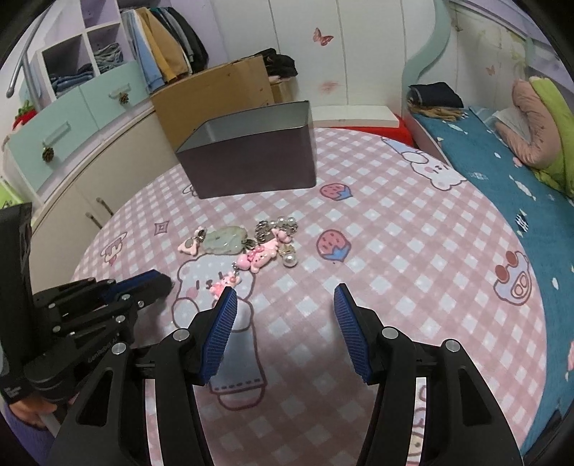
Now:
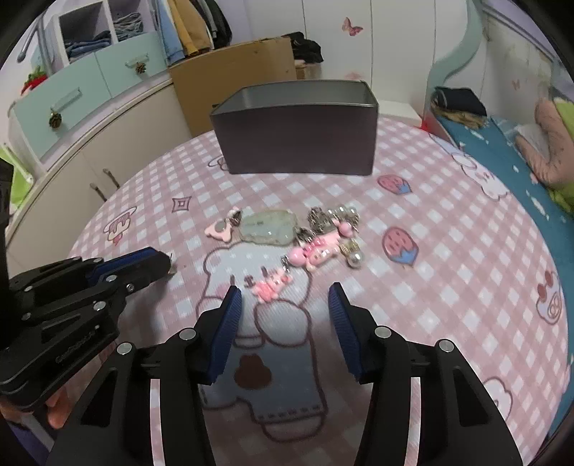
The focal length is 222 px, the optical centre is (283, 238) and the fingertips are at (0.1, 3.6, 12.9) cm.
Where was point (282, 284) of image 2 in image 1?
[231, 283]
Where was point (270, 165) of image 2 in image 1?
[230, 188]
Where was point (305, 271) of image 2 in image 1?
[251, 273]
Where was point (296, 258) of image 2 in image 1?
[242, 263]
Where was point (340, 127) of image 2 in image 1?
[277, 151]
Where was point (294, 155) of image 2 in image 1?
[246, 178]
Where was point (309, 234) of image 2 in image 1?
[254, 243]
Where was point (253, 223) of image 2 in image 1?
[212, 239]
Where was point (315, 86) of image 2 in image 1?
[267, 113]
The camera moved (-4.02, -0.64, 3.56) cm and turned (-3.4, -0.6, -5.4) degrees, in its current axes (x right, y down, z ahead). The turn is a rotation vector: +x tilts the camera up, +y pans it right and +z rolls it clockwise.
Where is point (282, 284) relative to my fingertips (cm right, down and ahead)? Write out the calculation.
In image 1: (231, 283)
Lens distortion: small
Without the rotation = (231, 283) rotated by (3.4, 0.6, 5.4) degrees = (231, 264)
Shift in x = 231 - 282 = -51 px
Pixels from centre = 231 - 283 = -52 px
Depth = (focal length × move right - pixels from centre × move ahead) / shift = (222 × (-4.02) - (-52) × 3.56) / (-51) = (-892.44 - (-185.12)) / (-51) = -707.32 / (-51) = 13.9 cm
Right of the camera = (x - centre x) × depth / focal length = (282 - 283) × 13.9 / 222 = -0.1 cm
Down from the camera = (y - centre y) × depth / focal length = (284 - 238) × 13.9 / 222 = 2.9 cm
Offset = (right, down, depth) - fingertips = (-0.1, 2.9, 13.9) - (0.1, 3.6, 12.9) = (-0.2, -0.7, 1.0) cm
Between the fingers? maybe
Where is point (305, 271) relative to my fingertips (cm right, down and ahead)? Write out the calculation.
In image 1: (251, 273)
Lens distortion: small
Without the rotation = (251, 273) rotated by (3.4, 0.6, 5.4) degrees = (251, 257)
Shift in x = 251 - 305 = -54 px
Pixels from centre = 251 - 283 = -32 px
Depth = (focal length × move right - pixels from centre × move ahead) / shift = (222 × (-4.02) - (-32) × 3.56) / (-54) = (-892.44 - (-113.92)) / (-54) = -778.52 / (-54) = 14.4 cm
Right of the camera = (x - centre x) × depth / focal length = (305 - 283) × 14.4 / 222 = 1.4 cm
Down from the camera = (y - centre y) × depth / focal length = (271 - 238) × 14.4 / 222 = 2.1 cm
Offset = (right, down, depth) - fingertips = (1.4, 2.1, 14.4) - (0.1, 3.6, 12.9) = (1.3, -1.5, 1.5) cm
Between the fingers? no
